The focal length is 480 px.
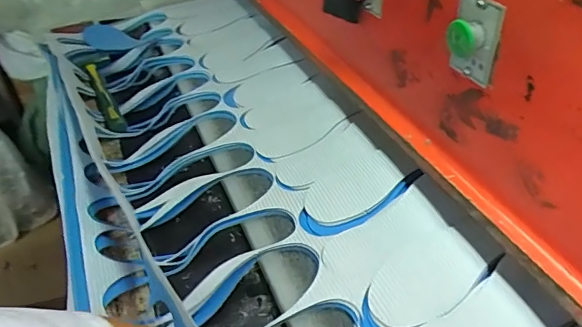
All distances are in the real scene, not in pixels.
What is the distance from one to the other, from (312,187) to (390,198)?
114 millimetres

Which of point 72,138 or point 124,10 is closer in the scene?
point 72,138

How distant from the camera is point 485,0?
471mm

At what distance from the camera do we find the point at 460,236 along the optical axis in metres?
0.607

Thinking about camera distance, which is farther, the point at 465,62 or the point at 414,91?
the point at 414,91

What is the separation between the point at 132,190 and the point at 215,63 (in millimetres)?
382

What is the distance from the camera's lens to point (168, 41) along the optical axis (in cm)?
101.8

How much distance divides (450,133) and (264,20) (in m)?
0.576

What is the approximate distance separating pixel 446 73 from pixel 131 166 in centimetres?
50.4

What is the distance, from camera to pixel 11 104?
1.923 metres

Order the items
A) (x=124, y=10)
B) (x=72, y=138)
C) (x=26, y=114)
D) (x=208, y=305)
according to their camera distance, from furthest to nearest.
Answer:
(x=26, y=114) > (x=124, y=10) > (x=72, y=138) > (x=208, y=305)

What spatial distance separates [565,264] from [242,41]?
2.474 ft

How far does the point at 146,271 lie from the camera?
0.623m

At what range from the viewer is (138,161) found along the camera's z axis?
2.567 feet

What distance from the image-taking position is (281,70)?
93.5cm

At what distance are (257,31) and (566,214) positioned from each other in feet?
2.474

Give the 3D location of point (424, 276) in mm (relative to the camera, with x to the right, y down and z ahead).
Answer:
(158, 134, 567)

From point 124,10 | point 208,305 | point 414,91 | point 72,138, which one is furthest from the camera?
point 124,10

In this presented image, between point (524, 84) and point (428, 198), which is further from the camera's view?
point (428, 198)

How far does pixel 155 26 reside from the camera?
105.5 cm

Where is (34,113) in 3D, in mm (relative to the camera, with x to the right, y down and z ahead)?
(-913, -176, 1708)

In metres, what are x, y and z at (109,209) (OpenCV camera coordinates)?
(-0.262, 0.066, 0.694)

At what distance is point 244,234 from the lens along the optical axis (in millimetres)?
682
